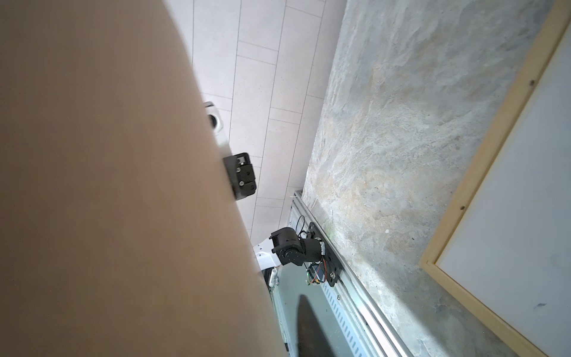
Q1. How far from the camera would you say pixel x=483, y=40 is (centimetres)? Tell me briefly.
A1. I'd estimate 25.4 cm.

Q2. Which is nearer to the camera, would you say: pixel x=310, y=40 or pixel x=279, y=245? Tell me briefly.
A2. Pixel x=279, y=245 is the nearer one.

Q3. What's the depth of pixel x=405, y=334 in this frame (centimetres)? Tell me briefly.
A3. About 32.3 cm from the camera.

